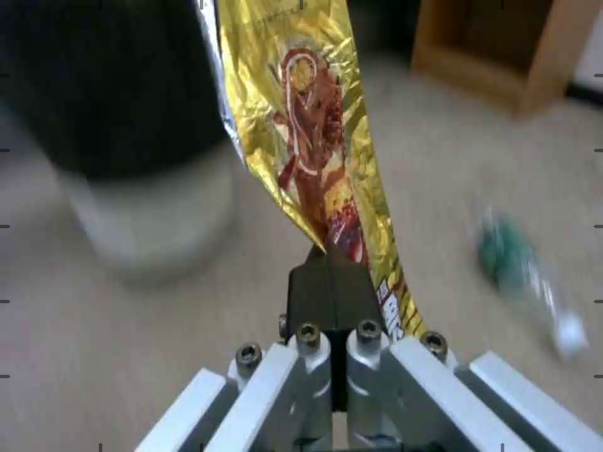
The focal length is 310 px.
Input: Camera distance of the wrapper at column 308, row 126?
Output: About 14.5 cm.
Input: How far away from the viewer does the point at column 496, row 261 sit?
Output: About 42.1 cm.
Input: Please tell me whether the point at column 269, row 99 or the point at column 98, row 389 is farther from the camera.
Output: It would be the point at column 98, row 389.
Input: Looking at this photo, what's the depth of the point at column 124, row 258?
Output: Around 37.2 cm.
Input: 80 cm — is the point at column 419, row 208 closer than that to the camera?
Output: yes
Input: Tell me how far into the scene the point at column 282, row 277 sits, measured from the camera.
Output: Looks like 38.5 cm.
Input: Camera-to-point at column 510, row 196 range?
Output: I'd say 58.6 cm.
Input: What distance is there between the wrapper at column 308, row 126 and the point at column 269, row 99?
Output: 2.0 cm
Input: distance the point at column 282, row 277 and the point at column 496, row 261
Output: Approximately 29.3 cm.
